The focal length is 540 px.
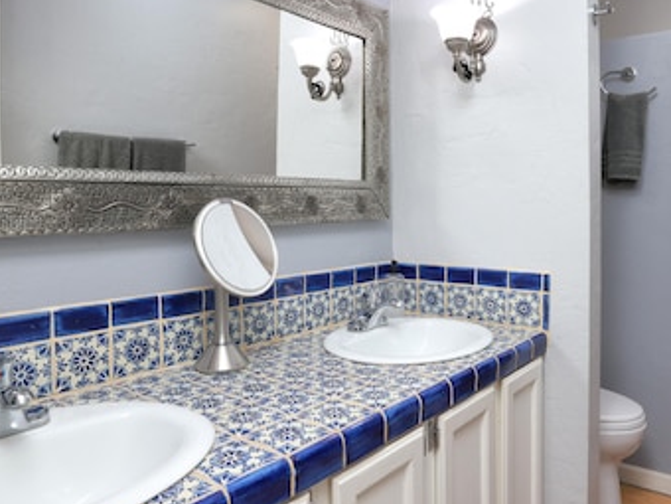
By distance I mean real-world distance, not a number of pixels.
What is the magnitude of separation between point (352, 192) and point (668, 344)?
1.52 meters

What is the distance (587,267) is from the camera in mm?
1535

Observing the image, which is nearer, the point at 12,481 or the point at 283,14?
the point at 12,481

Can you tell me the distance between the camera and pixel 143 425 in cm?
103

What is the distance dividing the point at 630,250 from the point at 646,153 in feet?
1.39

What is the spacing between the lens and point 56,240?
1.16 m

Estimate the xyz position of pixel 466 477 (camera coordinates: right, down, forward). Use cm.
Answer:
(32, 53, 130)

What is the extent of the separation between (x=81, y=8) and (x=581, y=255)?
1.43 meters

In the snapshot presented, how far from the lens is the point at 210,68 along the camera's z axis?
4.53 ft

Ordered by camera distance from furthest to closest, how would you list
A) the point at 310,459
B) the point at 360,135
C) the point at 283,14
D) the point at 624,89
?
the point at 624,89 > the point at 360,135 > the point at 283,14 > the point at 310,459

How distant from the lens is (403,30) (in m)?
1.89

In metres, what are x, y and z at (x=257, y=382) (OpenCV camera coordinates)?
(-0.16, 0.28, 1.22)

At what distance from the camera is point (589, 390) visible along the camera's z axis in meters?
1.58

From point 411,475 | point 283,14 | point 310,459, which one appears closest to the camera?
point 310,459

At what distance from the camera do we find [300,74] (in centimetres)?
162

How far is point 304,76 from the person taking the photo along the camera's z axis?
164 centimetres

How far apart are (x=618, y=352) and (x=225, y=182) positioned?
1.87 metres

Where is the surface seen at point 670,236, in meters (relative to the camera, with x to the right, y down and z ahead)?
(1.41, -0.07, 2.12)

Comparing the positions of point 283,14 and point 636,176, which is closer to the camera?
point 283,14

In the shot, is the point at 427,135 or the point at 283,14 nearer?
the point at 283,14

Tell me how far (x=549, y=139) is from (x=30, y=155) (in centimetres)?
135

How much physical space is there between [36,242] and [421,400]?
835mm

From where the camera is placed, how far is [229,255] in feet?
4.40
